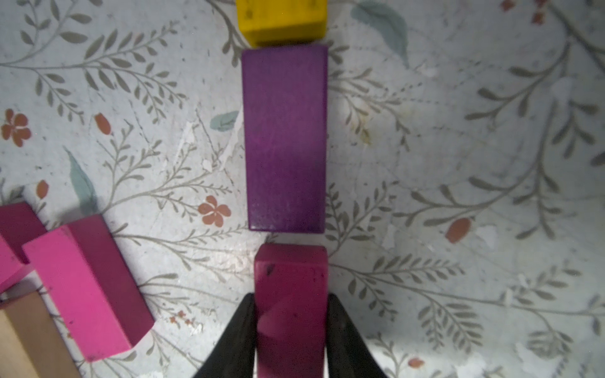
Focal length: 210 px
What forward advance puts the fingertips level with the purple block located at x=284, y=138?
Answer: 0.9 cm
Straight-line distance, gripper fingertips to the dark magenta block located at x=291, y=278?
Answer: 2.4 cm
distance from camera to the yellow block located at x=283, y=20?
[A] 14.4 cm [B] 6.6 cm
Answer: B
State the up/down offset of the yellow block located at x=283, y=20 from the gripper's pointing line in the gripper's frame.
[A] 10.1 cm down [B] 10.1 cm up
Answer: B
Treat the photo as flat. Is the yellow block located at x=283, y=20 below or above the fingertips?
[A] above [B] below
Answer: A
